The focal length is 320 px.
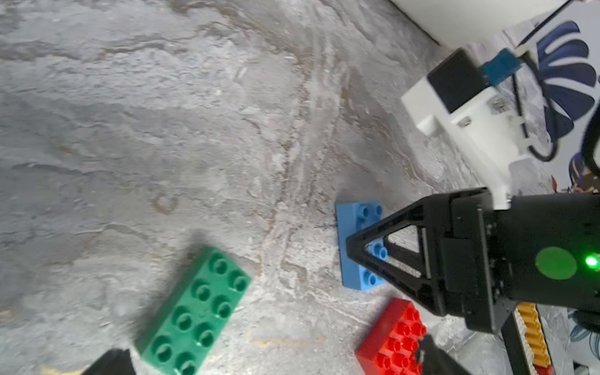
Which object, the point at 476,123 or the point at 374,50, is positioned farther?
the point at 374,50

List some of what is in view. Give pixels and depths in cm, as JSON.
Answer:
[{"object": "green brick", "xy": [196, 314], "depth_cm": 17.5}]

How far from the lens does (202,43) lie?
0.212 m

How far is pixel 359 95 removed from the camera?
0.304 meters

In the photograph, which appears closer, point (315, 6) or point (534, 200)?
point (534, 200)

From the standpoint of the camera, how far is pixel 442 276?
0.210m

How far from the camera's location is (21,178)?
148mm

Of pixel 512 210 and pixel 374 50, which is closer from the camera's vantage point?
pixel 512 210

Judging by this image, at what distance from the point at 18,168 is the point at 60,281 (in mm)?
56

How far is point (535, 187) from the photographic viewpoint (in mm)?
535

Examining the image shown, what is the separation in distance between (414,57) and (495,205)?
0.212 m

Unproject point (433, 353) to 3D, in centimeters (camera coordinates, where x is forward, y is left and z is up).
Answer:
(9.4, -3.7, -4.4)

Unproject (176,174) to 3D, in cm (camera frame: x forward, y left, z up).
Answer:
(19.4, 7.6, 0.8)

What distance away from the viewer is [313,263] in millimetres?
252

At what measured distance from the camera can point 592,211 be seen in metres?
0.173

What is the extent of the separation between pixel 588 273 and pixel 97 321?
9.88 inches

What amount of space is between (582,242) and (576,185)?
0.562 m

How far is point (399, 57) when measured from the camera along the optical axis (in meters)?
0.348
